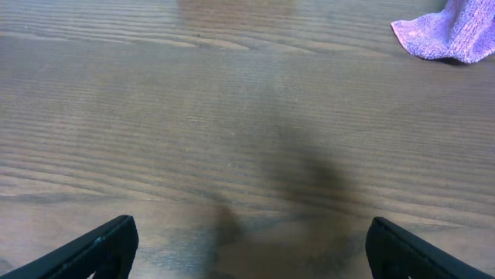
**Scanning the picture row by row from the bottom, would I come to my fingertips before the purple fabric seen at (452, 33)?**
Yes

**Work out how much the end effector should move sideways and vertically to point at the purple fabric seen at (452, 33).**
Right: 8.4 in and up: 2.3 in

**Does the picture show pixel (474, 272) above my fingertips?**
No

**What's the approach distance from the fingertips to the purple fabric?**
8.4 in

